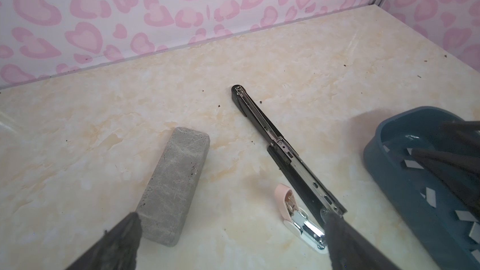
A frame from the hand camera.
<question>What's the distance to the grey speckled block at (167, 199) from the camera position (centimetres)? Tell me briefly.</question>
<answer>Approximately 27cm.</answer>
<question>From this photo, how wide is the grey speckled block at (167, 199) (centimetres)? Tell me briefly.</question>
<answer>7cm or so.</answer>
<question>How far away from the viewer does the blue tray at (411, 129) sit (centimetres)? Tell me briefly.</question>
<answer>Maybe 35cm.</answer>
